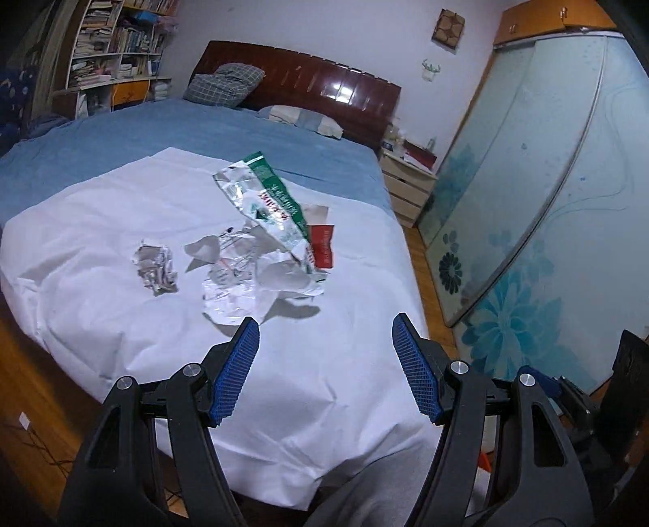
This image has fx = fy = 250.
(1) Assess if pixel (210,83) is at a larger distance from the camera than the small crumpled foil ball at (156,270). Answer yes or no.
Solution: yes
(2) Which one is deeper in the image, the blue sheet at (162,130) or pixel (432,288)? Reply in plain English.
Solution: For pixel (432,288) versus the blue sheet at (162,130), the deeper object is pixel (432,288).
(3) Please estimate how far the white sheet at (122,227) lies from the red packet at (323,247). Report lengths in centimeters. Reply in plain English.
Solution: The direct distance between the white sheet at (122,227) and the red packet at (323,247) works out to 33.6cm.
(4) I need to know: is the red packet at (323,247) over 81cm from the camera? Answer yes or no.
Solution: no
(5) Give the 3D distance separating pixel (523,351) and the small crumpled foil ball at (156,270). Report lengths in centimeters. Reply in plain English.
Solution: In the real scene, pixel (523,351) and the small crumpled foil ball at (156,270) are separated by 114.3cm, point to point.
(6) How far back from the lens is the white sheet at (122,227), in centimeters? Reply in plain English.
Solution: From where the picture was taken, the white sheet at (122,227) is about 30.3cm away.
(7) Is pixel (361,169) nearer to the point the photo was taken from than the dark wooden headboard at (325,85)? Answer yes or no.
Solution: yes
(8) So how far is the blue sheet at (162,130) from the dark wooden headboard at (325,85), in centimeters? Reply in plain English.
Solution: The blue sheet at (162,130) and the dark wooden headboard at (325,85) are 143.0cm apart.
